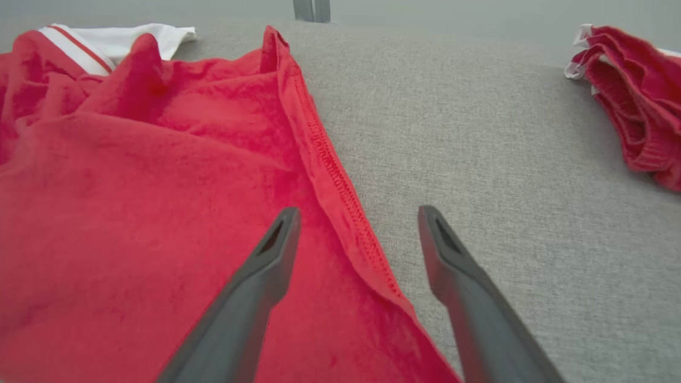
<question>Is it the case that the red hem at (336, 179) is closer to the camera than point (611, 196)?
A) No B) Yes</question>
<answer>B</answer>
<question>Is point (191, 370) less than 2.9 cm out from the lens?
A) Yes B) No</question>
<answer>B</answer>
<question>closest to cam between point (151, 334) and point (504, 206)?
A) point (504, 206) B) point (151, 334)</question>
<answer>B</answer>
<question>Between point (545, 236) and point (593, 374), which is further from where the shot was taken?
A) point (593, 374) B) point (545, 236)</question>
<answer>B</answer>
